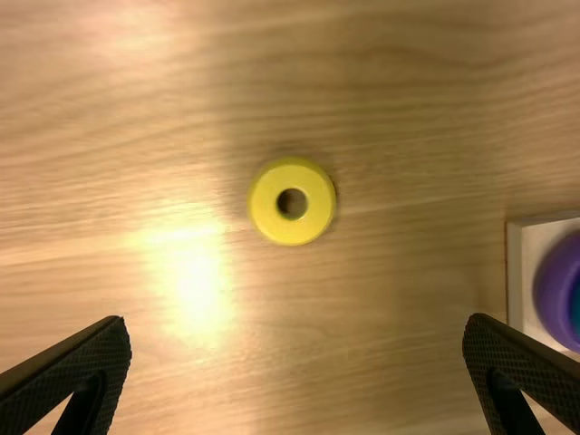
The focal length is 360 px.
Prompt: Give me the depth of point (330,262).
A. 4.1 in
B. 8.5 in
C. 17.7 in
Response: B

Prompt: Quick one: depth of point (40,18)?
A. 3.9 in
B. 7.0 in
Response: B

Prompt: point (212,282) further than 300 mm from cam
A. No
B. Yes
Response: A

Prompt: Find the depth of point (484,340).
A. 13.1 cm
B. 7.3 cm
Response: B

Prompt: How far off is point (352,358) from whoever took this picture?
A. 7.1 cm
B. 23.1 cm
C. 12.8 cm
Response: B

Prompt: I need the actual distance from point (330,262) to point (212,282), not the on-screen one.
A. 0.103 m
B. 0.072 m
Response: B

